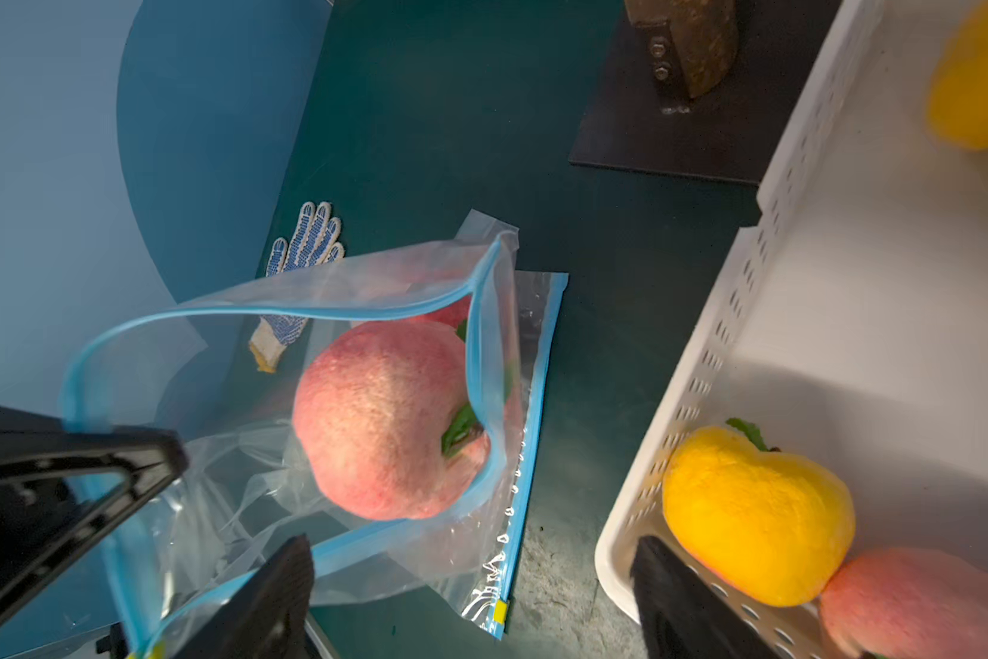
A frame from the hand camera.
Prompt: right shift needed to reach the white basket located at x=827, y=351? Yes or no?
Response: Yes.

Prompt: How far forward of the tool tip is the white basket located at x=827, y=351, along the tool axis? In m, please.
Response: 0.132 m.

